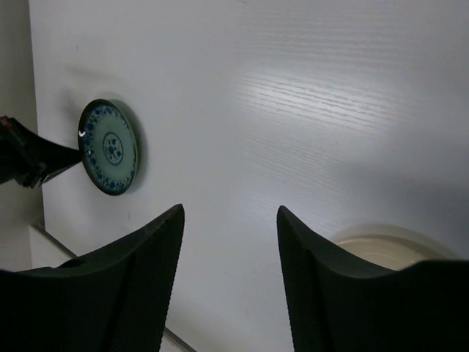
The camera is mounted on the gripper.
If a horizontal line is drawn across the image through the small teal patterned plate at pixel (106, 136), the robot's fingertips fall below it.
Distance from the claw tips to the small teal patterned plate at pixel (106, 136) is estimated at 38.0 cm.
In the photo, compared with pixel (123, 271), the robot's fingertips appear higher.
